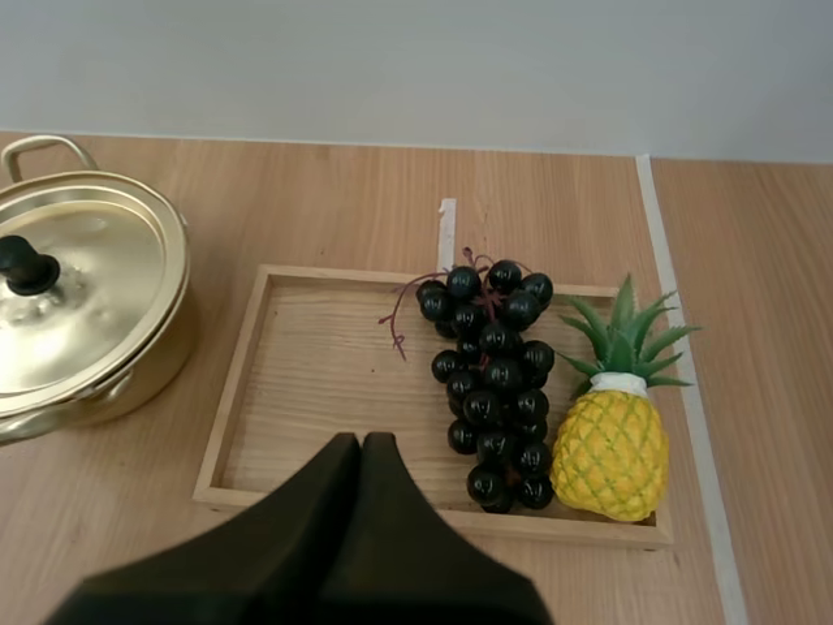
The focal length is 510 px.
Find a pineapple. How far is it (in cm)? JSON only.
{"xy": [608, 472], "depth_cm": 24.3}
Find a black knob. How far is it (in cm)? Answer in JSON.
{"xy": [30, 272], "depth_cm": 27.5}
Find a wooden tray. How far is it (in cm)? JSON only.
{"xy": [316, 371], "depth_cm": 33.1}
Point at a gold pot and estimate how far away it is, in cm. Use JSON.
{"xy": [96, 306], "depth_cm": 28.1}
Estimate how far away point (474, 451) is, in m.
0.279
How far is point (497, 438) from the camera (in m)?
0.261
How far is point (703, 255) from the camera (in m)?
0.381
